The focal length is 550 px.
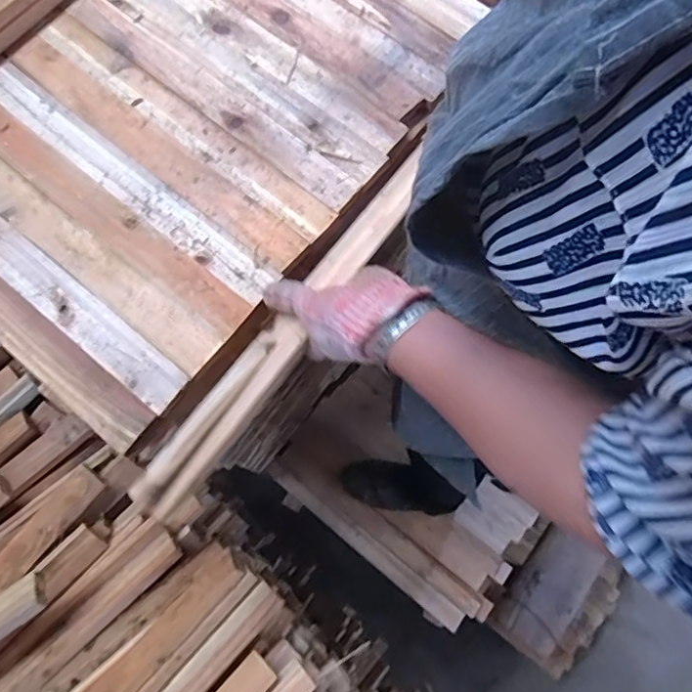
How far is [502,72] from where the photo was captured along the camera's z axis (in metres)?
0.209

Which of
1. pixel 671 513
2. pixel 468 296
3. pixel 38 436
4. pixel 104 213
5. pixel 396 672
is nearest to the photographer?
pixel 671 513

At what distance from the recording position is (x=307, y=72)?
579mm

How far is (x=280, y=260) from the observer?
520 mm

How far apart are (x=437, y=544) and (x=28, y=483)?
0.798 m

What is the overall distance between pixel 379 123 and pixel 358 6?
0.160 m

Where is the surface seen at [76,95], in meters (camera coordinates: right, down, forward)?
(-0.283, -0.264, 0.562)

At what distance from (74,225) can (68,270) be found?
4.7 centimetres

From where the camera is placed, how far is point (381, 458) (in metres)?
1.219

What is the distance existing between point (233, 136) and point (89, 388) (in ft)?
0.931

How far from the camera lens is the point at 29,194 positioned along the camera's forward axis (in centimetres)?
52.9

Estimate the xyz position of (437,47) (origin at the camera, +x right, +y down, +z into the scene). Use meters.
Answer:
(0.101, -0.332, 0.590)

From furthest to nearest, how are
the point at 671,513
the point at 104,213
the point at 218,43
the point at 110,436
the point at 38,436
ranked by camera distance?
the point at 38,436 → the point at 218,43 → the point at 104,213 → the point at 110,436 → the point at 671,513

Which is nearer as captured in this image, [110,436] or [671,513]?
[671,513]

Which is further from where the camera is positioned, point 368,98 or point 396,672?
point 396,672

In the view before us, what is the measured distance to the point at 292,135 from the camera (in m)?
0.556

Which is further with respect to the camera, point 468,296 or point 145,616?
point 145,616

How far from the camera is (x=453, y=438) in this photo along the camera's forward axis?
1.742 ft

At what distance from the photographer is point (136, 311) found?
503mm

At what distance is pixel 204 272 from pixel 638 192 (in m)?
0.410

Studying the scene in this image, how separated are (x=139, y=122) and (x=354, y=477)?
0.868 m

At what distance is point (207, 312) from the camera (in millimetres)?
503

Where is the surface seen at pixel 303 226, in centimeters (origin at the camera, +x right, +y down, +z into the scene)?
(-4.2, -11.8, 52.9)
